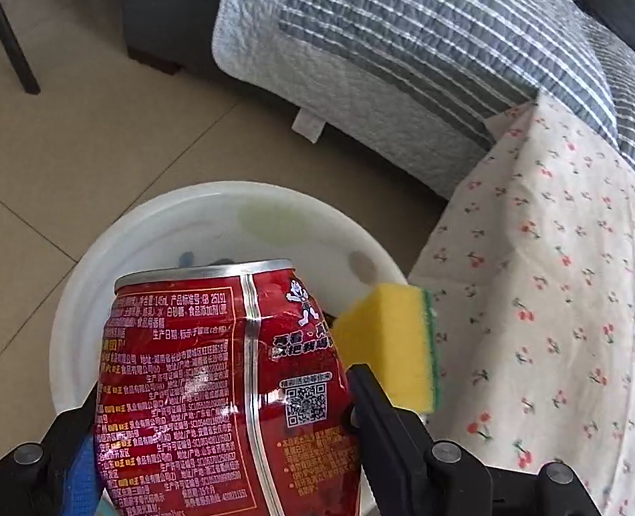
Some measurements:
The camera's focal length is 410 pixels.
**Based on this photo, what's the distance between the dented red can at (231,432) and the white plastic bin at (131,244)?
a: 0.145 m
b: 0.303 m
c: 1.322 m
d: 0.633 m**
a

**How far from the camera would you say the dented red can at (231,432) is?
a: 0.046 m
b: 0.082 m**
b

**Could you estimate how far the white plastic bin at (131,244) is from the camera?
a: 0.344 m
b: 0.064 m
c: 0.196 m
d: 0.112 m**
c

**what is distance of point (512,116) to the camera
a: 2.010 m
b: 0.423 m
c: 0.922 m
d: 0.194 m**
b

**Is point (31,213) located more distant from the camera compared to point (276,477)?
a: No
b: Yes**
b

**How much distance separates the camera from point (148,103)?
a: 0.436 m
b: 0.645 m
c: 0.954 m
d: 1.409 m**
b

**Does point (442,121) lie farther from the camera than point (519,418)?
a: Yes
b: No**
a

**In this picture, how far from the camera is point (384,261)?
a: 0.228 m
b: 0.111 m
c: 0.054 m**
a

